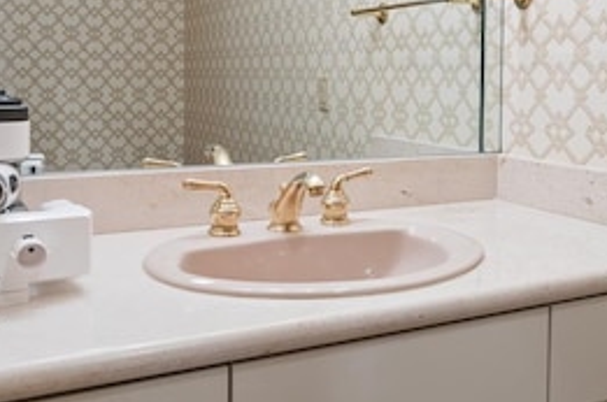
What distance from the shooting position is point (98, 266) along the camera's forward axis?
1.07 m

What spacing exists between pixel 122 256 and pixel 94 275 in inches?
4.0

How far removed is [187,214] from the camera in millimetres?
1332

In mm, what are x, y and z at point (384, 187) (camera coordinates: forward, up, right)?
(1476, 34, 174)

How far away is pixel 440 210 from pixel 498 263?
1.38ft

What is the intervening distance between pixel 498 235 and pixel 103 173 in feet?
2.32

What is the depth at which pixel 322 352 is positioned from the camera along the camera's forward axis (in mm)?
841

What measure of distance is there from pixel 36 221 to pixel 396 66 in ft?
2.95

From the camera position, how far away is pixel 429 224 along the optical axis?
1.31 metres

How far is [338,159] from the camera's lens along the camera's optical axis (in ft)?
4.83

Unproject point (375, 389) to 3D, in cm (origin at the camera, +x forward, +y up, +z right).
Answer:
(87, -22, 9)

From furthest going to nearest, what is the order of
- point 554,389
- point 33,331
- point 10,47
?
point 10,47
point 554,389
point 33,331

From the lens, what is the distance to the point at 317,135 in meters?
1.47

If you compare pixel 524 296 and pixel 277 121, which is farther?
pixel 277 121

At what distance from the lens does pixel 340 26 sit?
1485 mm

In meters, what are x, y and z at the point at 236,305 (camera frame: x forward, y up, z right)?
(0.88, -0.12, -0.08)

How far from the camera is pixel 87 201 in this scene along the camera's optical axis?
1.26 m

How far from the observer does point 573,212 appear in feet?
4.46

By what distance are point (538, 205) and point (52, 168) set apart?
0.94 metres

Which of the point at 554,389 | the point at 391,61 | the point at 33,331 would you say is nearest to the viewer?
the point at 33,331

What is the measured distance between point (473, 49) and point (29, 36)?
3.09ft

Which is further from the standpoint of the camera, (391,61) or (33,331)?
(391,61)

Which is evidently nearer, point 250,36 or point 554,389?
point 554,389
